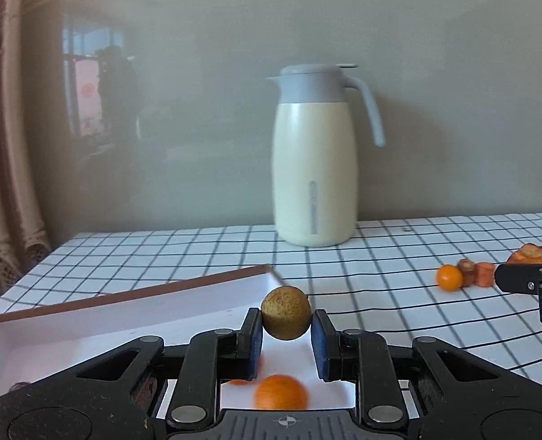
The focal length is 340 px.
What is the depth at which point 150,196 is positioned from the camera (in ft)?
2.10

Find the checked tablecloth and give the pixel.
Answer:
[423,330]

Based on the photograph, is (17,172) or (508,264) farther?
(17,172)

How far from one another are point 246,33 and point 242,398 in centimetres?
56.1

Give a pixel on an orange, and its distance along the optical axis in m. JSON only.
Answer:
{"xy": [281, 393], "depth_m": 0.214}

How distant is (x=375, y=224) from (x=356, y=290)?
22.5 cm

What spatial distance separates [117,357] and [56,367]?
0.28 meters

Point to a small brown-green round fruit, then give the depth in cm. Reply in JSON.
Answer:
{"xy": [286, 312], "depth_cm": 14.1}

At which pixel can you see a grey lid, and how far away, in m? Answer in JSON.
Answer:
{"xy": [311, 85], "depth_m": 0.449}

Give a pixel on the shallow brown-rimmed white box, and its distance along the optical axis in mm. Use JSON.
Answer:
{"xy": [131, 299], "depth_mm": 327}

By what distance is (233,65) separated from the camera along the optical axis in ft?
1.83

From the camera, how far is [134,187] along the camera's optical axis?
634 millimetres

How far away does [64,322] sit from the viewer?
0.30m

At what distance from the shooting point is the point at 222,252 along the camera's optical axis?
1.718 ft

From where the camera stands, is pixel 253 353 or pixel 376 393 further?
pixel 253 353

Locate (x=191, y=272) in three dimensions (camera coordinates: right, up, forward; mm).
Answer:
(-113, -74, 465)

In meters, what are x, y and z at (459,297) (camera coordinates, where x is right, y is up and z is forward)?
(0.225, -0.092, 0.352)

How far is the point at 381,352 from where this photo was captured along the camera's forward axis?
8.5 cm

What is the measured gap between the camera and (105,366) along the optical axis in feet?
0.26

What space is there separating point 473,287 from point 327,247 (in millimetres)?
229

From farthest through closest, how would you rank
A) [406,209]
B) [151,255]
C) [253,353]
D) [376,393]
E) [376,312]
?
[406,209]
[151,255]
[376,312]
[253,353]
[376,393]

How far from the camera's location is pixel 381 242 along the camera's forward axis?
515 millimetres
